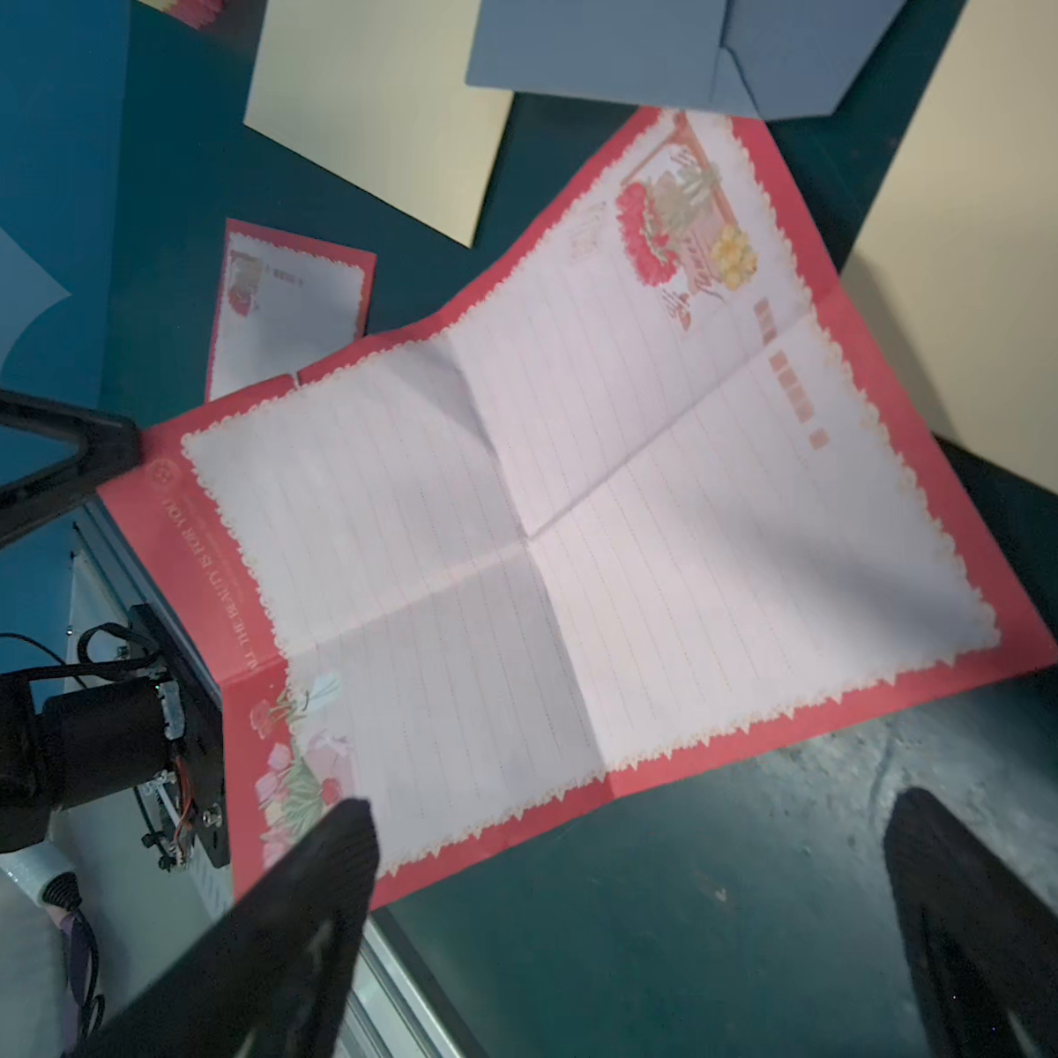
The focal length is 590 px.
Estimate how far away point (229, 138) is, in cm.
35.0
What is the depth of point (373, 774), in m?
0.20
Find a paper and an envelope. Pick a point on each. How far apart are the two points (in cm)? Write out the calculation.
Paper: pixel (590, 541), depth ≈ 18.7 cm
Envelope: pixel (766, 60), depth ≈ 15.1 cm
Difference in the image plane ≈ 12.5 cm
Depth difference = 18.7 - 15.1 = 3.6 cm
Straight-line distance = √(difference in the image plane² + depth difference²) = √(12.5² + 3.6²) = 13.0 cm
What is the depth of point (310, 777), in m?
0.21
